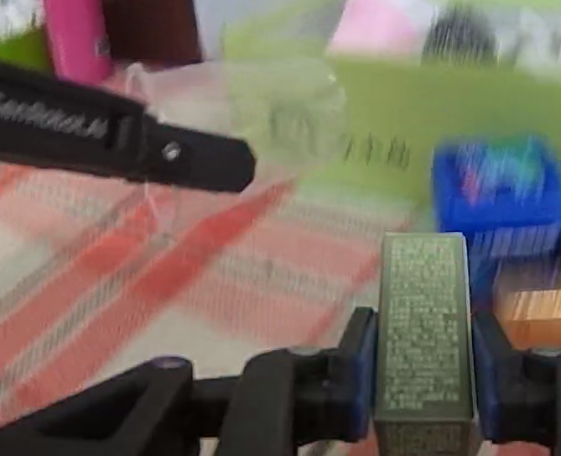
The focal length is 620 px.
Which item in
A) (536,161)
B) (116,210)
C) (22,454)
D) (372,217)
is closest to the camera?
(22,454)

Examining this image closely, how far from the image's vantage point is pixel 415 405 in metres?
0.119

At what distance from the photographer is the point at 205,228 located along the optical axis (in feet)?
1.165

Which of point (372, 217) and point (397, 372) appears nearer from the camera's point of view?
point (397, 372)

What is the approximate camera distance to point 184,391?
90mm

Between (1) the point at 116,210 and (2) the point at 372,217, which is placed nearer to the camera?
(2) the point at 372,217

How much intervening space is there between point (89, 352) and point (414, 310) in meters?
0.197

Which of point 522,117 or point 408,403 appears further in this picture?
point 522,117

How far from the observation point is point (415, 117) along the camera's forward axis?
11.87 inches

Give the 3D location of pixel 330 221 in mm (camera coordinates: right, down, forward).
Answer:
(27, -4, 338)

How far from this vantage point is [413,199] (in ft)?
1.091

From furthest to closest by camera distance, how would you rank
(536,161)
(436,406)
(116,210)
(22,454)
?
(116,210), (536,161), (436,406), (22,454)

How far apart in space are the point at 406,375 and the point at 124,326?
0.203 m

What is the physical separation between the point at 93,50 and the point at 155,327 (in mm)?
418

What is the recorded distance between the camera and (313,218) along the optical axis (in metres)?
0.343

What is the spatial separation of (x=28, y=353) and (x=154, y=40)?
0.420 m

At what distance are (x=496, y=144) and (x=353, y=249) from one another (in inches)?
3.61

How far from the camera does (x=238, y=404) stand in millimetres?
84

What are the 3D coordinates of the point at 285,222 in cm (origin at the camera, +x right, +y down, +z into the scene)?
(0.3, -0.3, 34.6)

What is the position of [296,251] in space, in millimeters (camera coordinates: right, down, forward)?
(8, 12, 323)

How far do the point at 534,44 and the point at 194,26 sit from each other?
354mm

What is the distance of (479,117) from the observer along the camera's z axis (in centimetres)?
27.9

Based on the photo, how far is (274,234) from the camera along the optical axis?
338 mm
